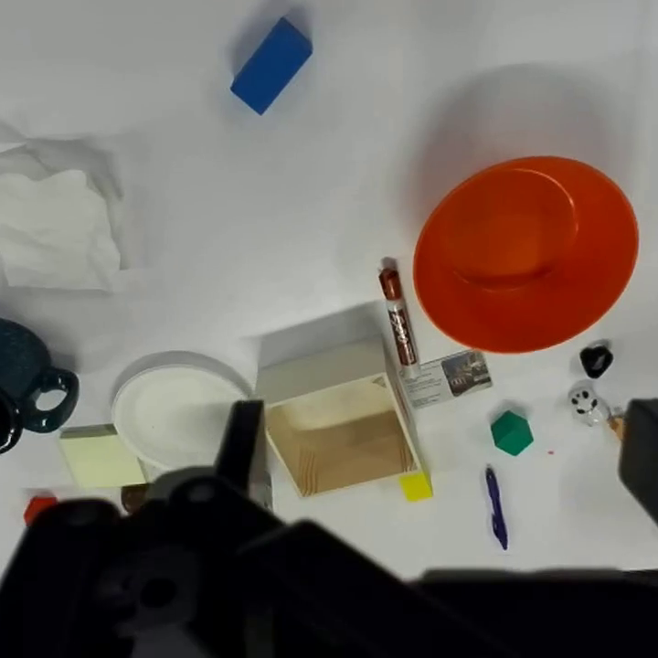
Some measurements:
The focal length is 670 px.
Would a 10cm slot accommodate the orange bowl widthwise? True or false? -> False.
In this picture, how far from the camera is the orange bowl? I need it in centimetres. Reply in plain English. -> Around 58.9cm.
